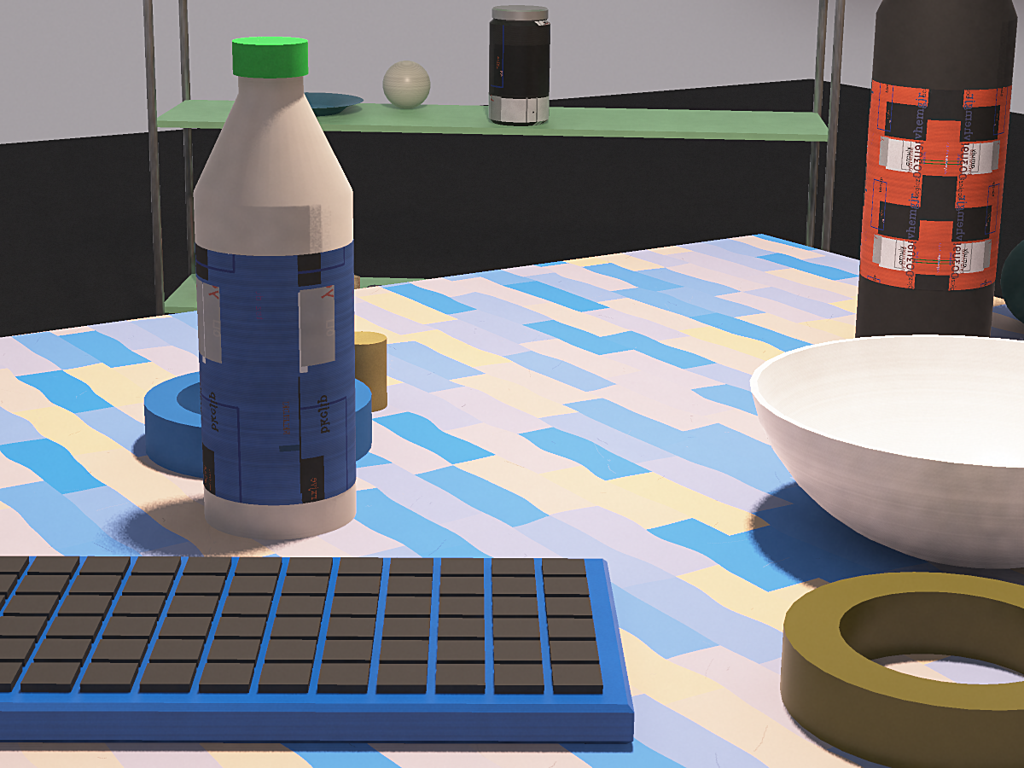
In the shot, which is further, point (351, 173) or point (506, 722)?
point (351, 173)

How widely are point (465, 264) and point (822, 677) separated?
347.3 cm

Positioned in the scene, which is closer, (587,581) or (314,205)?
(587,581)

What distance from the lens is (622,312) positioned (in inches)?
45.51

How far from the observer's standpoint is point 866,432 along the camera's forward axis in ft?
2.808

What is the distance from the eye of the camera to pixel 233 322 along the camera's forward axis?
75.9cm

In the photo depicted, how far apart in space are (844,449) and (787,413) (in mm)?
106

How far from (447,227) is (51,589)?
377.8 centimetres

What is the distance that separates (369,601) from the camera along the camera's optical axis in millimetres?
679

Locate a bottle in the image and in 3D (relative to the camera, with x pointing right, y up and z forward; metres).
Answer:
(276, 309), at (-0.094, 0.030, 0.755)

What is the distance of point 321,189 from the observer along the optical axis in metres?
0.753

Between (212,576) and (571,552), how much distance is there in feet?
0.503

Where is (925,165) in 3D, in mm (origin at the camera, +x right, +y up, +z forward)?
(224, 118, 1033)

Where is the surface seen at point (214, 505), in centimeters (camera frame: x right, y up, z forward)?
(-12.3, -5.0, 79.1)

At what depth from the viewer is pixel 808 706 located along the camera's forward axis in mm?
620

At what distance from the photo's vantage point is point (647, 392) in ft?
3.261

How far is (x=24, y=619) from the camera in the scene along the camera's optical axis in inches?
25.94

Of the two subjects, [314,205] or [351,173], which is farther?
[351,173]
